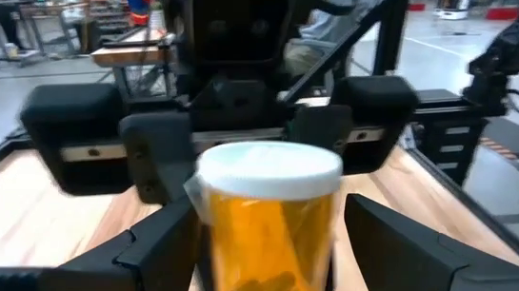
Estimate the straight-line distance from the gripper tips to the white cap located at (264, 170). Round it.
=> 3 centimetres
